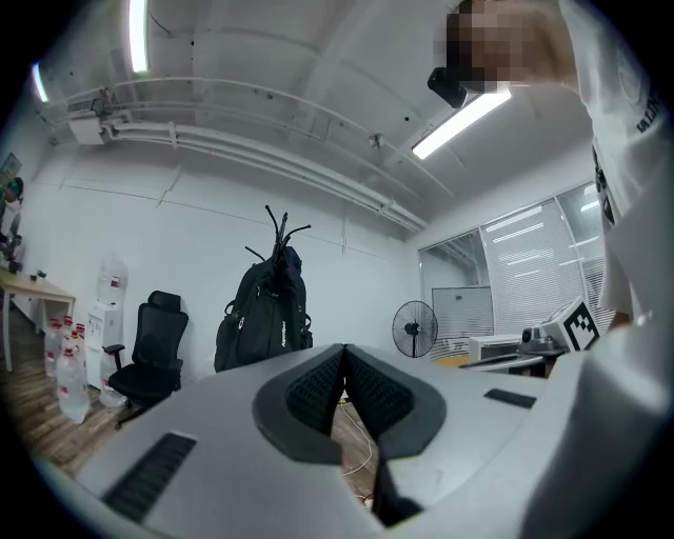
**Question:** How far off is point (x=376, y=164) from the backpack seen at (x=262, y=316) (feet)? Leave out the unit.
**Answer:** 9.5

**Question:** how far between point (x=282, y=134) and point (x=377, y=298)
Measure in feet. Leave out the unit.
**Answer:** 9.8

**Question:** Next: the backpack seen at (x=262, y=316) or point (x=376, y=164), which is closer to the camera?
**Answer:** backpack seen at (x=262, y=316)

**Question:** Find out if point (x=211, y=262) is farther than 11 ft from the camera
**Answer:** no

